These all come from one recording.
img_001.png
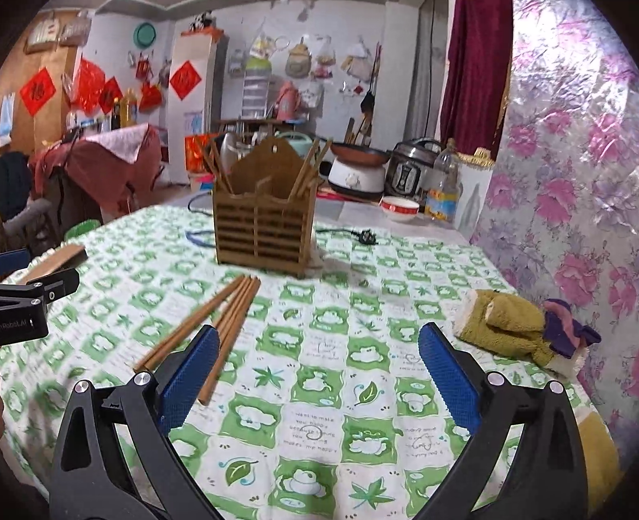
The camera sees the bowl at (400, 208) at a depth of 69.5 centimeters.
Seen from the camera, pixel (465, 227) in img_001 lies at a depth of 82.1 centimeters.
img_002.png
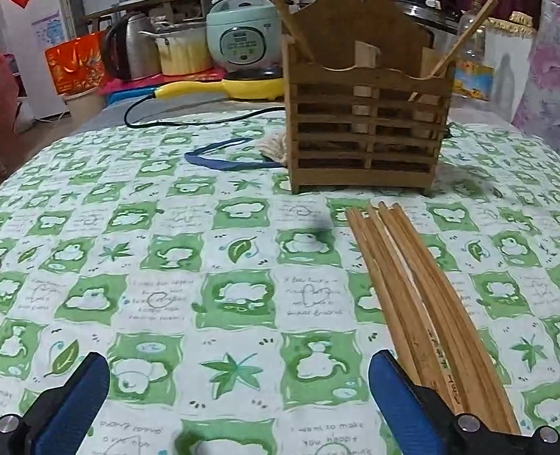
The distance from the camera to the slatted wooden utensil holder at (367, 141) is 27.2 centimeters.
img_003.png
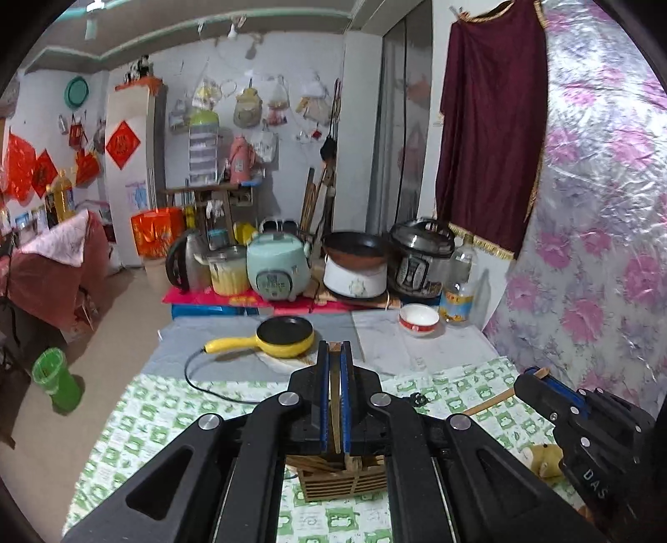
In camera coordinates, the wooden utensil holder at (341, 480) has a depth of 25.2 centimeters.
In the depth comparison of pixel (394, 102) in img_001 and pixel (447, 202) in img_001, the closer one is pixel (447, 202) in img_001.
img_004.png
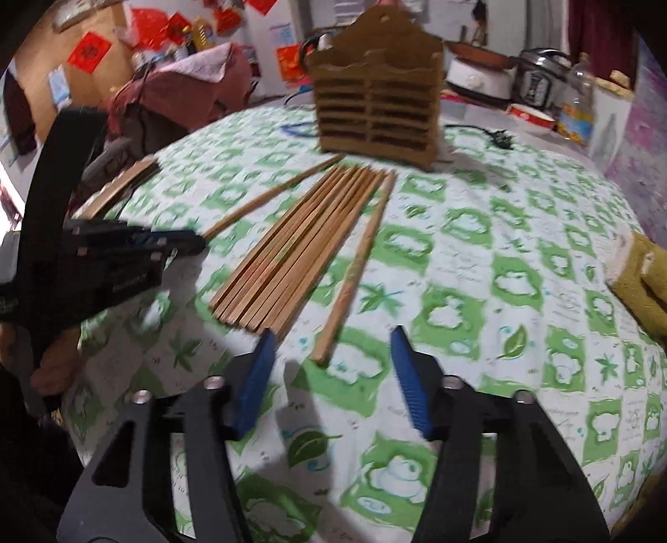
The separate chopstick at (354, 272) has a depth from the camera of 16.8 centimeters.
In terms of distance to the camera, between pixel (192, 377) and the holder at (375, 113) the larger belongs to the holder at (375, 113).
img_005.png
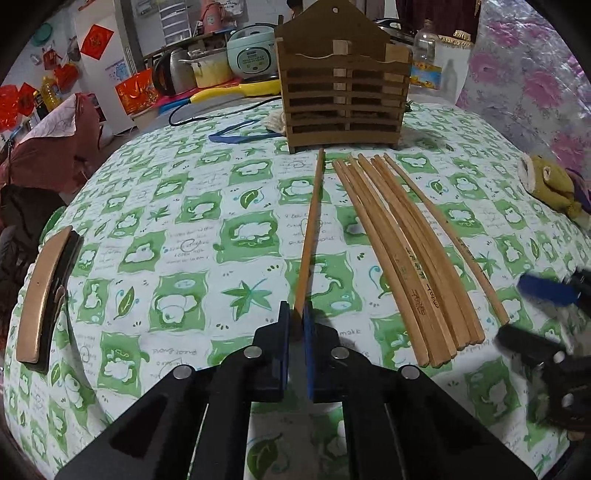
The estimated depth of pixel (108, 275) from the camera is 14.8 centimeters.
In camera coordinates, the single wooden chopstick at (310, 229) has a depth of 16.5 centimeters.
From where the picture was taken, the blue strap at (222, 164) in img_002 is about 33.0 centimeters away.
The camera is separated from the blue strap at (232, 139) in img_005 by 27.0 centimeters.
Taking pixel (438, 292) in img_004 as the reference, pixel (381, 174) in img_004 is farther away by 10.1 centimeters.
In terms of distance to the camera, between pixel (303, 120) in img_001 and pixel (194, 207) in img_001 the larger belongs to pixel (303, 120) in img_001.
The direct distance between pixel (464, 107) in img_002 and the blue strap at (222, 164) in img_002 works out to 64.8 centimeters.
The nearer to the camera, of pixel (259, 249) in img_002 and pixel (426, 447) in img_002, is pixel (426, 447) in img_002.
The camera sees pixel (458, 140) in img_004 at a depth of 33.2 centimeters.
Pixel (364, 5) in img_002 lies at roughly 24.7 centimeters from the camera.
